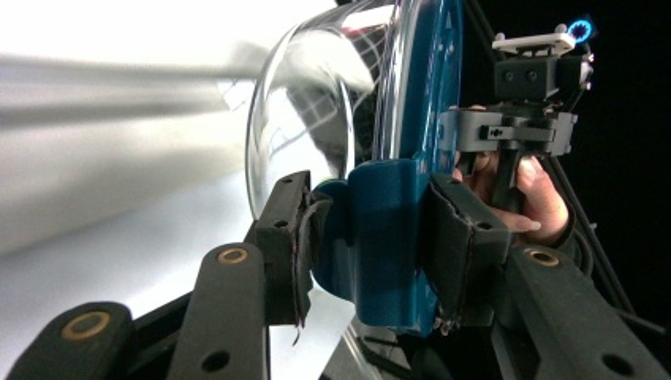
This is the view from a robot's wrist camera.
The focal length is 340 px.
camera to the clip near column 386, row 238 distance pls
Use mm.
Around 96 mm

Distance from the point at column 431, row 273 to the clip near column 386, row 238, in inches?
Around 0.6 in

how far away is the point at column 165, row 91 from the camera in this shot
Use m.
Around 0.361 m

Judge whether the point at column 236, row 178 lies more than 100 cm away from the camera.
No

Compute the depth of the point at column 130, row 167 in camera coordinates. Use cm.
Around 29.5 cm

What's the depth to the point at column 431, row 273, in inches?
Around 3.7 in

